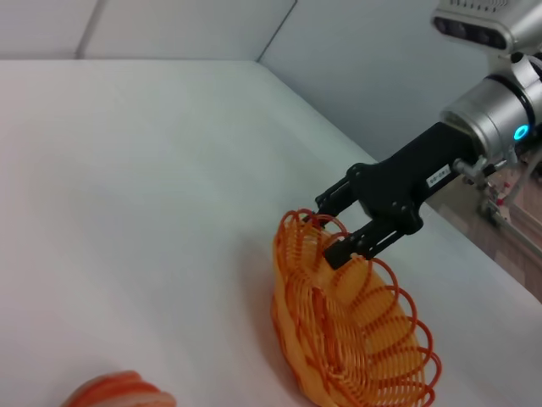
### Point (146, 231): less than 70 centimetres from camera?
yes

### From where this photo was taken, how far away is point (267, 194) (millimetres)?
roughly 521 millimetres

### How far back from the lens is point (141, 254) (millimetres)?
roughly 355 millimetres

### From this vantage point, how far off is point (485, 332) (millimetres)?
roughly 566 millimetres

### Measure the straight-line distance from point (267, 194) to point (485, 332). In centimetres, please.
roughly 28.4 centimetres

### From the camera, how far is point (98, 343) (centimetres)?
roughly 28.4 centimetres

